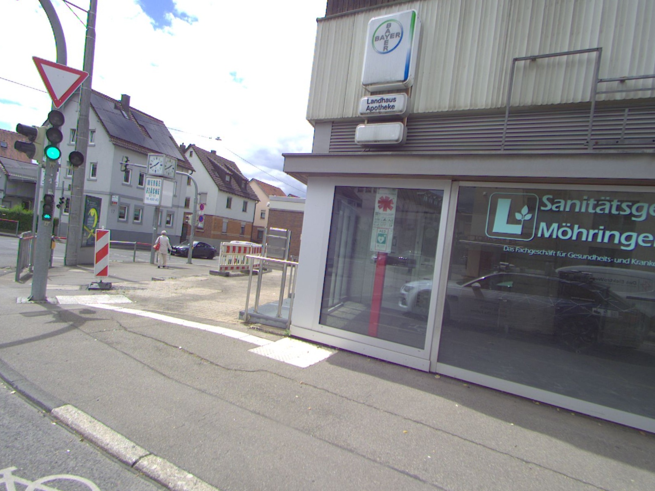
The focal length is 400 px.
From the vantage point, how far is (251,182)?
63.1 metres

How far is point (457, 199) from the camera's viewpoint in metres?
4.91

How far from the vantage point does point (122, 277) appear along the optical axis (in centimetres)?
1232

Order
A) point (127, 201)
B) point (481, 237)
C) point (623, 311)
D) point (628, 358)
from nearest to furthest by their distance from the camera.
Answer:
point (628, 358) → point (623, 311) → point (481, 237) → point (127, 201)

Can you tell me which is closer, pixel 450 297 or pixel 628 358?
pixel 450 297

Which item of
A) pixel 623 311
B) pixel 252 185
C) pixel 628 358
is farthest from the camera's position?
pixel 252 185

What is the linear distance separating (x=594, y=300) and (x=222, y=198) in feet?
135

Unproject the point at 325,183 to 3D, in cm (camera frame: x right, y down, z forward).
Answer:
(-3, -86, 582)

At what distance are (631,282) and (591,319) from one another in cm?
616

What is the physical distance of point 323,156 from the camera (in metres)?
5.46

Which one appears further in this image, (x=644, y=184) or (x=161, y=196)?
(x=161, y=196)

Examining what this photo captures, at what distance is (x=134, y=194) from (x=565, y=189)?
37.3 m

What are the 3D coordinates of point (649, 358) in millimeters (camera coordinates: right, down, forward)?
(5732, 1933, 7280)

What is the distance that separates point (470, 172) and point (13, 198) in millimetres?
47358

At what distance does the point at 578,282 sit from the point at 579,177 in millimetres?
11566

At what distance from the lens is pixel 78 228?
46.4 ft

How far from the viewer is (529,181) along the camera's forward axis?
14.6 feet

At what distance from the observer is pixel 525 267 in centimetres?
845

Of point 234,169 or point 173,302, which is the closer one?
point 173,302

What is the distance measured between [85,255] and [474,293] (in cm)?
1475

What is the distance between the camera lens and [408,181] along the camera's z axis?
205 inches

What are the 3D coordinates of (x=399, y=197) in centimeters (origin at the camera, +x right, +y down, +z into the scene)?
(95, -62, 542)

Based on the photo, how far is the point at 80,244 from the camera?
15.0 metres
